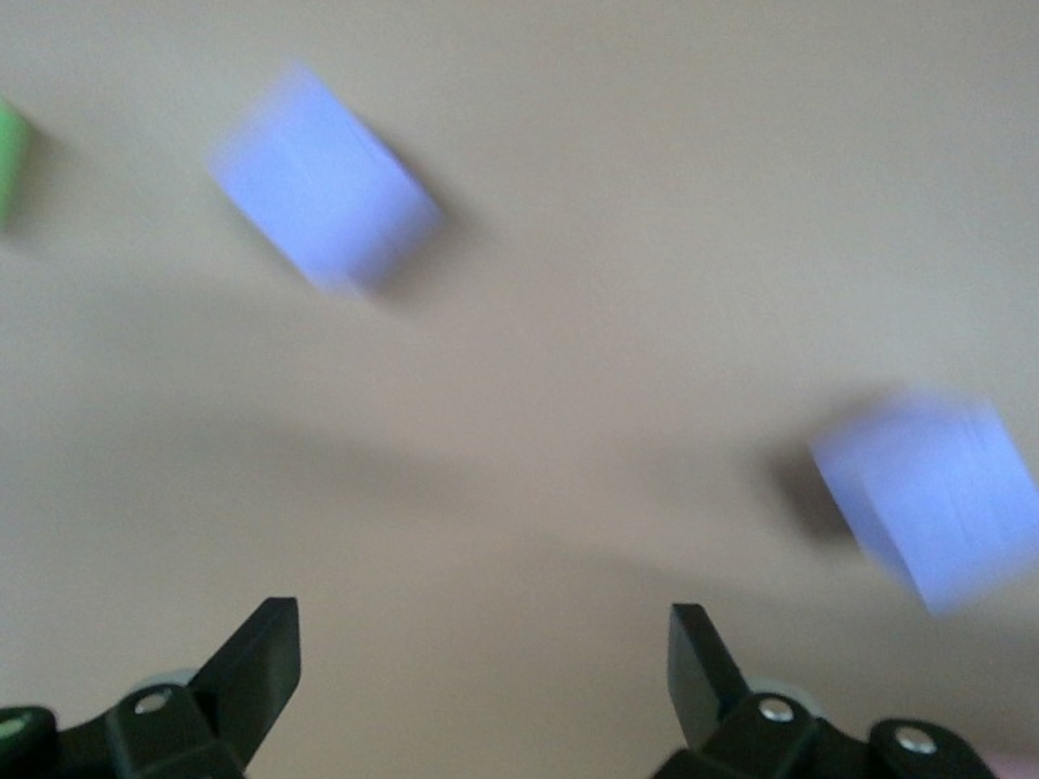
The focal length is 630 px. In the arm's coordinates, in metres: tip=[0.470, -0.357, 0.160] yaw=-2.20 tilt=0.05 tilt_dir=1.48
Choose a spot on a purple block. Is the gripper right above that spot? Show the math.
Purple block: at (304, 169)
Going straight down, the gripper lands at: (517, 479)
Gap right in the picture ≈ -0.080 m
Gap up in the picture ≈ 0.146 m
Picture right, in the arm's axes = (cos(yaw), sin(yaw)) = (cos(-2.20), sin(-2.20)) = (-0.589, -0.808)
Picture up, in the arm's axes = (-sin(yaw), cos(yaw)) = (0.808, -0.589)
Move = gap right × picture right + gap up × picture up = -0.080 × (-0.589, -0.808) + 0.146 × (0.808, -0.589) = (0.165, -0.021) m
Goal = tip + move = (0.470, -0.357) + (0.165, -0.021) = (0.635, -0.378) m
Distance to move = √(0.165² + (-0.021)²) = 0.166 m
Lined up (within 0.02 m)? 0.166 ≥ 0.02, so no
